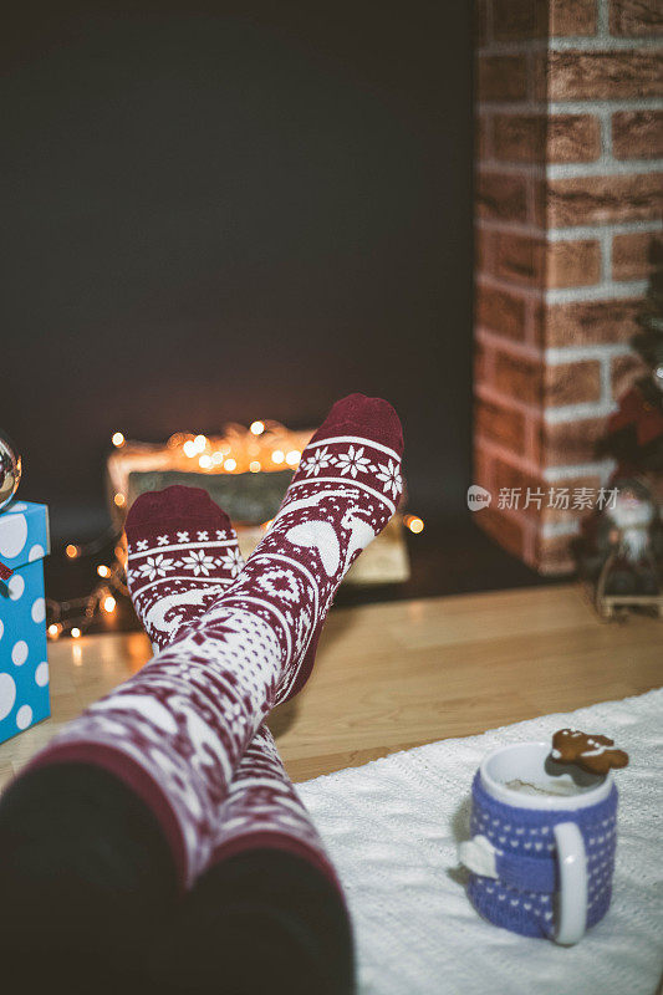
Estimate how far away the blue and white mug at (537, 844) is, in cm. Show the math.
Endpoints: (540, 743), (541, 939)
Real size ≈ 12.7 cm
Apparent size = √((541 − 540)² + (939 − 743)²) = 196 px
Focal length ≈ 1030 px
Depth = focal length × real size / apparent size = 1030 × 12.7 / 196 = 66.7 cm
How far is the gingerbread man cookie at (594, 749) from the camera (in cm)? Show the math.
Endpoints: (551, 746), (629, 760)
Real size ≈ 5.3 cm
Apparent size = √((629 − 551)² + (760 − 746)²) = 79 px
Depth = focal length × real size / apparent size = 1030 × 5.3 / 79 = 69.1 cm
